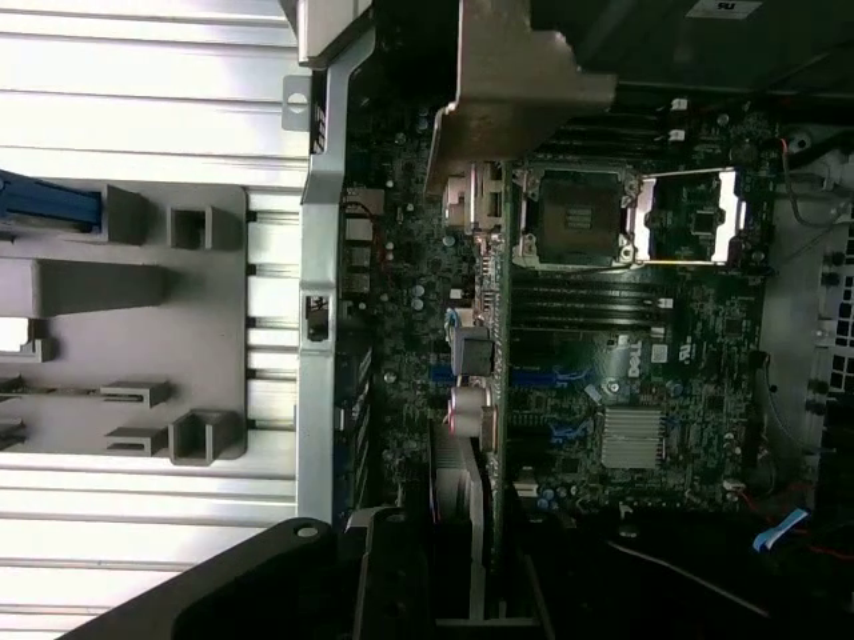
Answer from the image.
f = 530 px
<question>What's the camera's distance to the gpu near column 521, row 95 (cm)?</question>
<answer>7.9 centimetres</answer>
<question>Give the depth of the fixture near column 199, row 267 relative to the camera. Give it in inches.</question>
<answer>15.3 inches</answer>
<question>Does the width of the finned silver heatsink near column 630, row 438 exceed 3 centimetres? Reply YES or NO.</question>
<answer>YES</answer>
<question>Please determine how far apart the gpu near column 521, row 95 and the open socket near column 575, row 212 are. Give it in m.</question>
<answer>0.310 metres</answer>
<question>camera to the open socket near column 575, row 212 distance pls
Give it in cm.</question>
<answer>37.2 centimetres</answer>
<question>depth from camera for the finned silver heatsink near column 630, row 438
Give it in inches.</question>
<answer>15.2 inches</answer>
